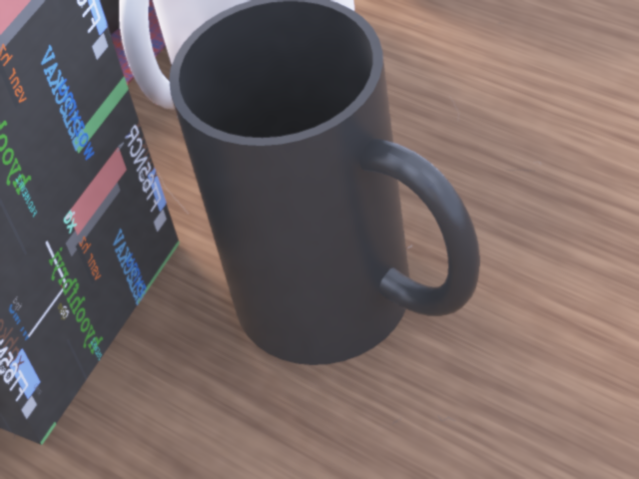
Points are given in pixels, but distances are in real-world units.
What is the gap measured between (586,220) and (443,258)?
2.18 inches

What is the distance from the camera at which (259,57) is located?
16.82 inches

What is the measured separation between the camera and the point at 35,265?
0.418m

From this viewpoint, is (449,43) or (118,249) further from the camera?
(449,43)

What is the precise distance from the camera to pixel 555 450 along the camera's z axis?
1.399ft

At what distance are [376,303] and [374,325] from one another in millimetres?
11

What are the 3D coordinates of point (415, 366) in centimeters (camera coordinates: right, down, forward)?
(3.4, 4.4, 45.4)

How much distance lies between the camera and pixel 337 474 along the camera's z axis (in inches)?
16.97

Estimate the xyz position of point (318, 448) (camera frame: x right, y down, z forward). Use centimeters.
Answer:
(-0.1, 7.0, 43.8)

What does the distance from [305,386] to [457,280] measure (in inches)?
3.10

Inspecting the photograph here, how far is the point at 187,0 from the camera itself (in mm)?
495

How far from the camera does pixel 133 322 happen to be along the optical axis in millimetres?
481

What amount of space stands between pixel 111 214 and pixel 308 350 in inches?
3.26

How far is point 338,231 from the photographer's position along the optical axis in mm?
407

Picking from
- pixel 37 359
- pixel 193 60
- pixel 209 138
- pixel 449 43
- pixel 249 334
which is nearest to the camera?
pixel 209 138

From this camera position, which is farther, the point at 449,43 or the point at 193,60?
the point at 449,43

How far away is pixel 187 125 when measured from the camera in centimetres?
38.5
